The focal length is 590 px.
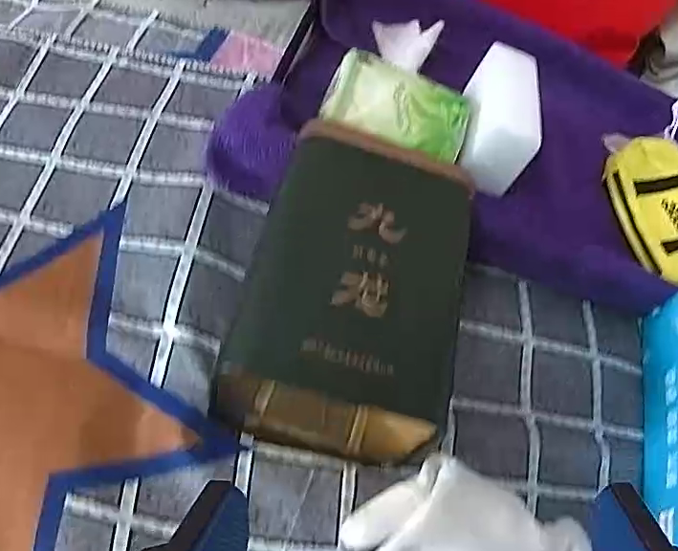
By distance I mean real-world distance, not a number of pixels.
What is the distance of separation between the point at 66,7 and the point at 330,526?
34.0cm

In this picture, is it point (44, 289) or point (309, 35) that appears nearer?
point (44, 289)

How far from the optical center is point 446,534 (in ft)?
0.653

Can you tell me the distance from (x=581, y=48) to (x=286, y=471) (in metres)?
0.368

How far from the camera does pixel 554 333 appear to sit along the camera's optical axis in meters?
0.293

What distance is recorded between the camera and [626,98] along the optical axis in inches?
16.11

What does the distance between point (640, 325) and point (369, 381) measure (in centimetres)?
21.3

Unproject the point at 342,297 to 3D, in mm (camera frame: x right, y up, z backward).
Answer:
(1, -8, -199)

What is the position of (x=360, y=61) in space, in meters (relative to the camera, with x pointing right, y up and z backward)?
(0.009, 0.114, -0.300)

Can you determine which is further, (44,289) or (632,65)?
(632,65)

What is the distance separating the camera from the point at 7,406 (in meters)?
0.204

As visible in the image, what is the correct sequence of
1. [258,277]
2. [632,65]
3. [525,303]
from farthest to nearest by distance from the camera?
1. [632,65]
2. [525,303]
3. [258,277]

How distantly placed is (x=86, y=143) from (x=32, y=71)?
7.1 centimetres

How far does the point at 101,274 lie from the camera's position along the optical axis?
24.6 centimetres

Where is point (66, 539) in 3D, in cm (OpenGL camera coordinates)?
(-10.4, -9.3, -18.5)

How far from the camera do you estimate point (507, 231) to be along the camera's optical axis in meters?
0.279

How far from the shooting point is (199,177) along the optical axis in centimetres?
28.0

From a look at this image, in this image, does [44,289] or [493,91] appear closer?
[44,289]

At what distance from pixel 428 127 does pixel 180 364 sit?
170 millimetres

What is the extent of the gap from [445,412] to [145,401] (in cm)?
11.8

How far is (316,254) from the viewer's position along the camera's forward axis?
20.6cm

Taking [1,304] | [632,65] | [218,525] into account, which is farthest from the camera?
[632,65]

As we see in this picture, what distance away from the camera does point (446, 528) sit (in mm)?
200
